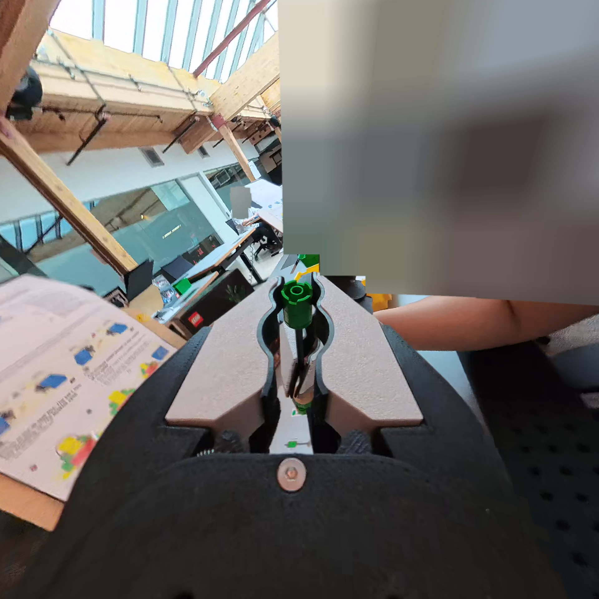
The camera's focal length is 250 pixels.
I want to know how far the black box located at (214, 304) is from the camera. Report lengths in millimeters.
Approx. 569 millimeters.
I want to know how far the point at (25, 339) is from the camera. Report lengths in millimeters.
Approx. 422 millimeters.
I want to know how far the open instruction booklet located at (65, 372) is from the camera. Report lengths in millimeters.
Approx. 425 millimeters.
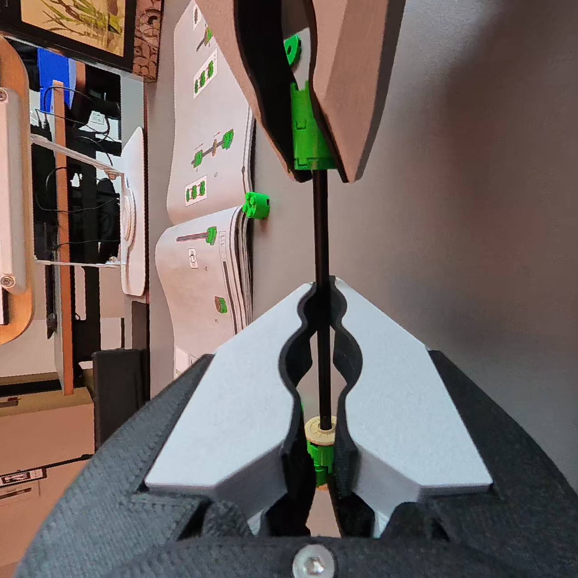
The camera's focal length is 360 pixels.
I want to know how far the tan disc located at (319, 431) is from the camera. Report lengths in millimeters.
Approx. 131 millimeters.
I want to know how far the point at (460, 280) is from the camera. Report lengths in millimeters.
Approx. 120 millimeters.
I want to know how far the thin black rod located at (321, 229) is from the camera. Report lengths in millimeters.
Approx. 122 millimeters.
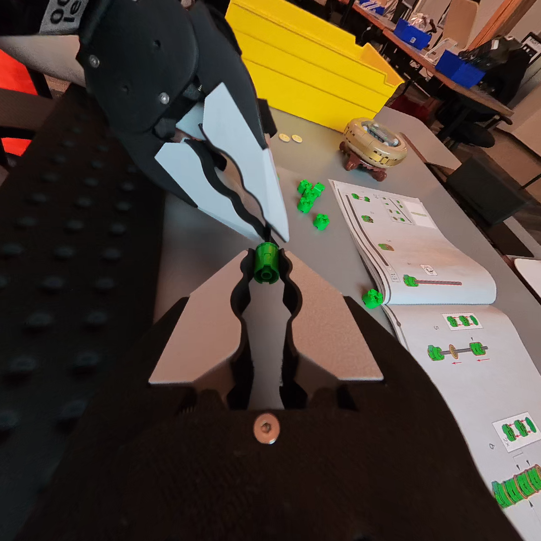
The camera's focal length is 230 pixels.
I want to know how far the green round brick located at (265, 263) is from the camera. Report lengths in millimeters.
Approx. 131 millimeters.
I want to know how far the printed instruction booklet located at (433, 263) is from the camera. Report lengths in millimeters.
Approx. 270 millimeters.
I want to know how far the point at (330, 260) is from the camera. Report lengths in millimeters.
Approx. 237 millimeters.
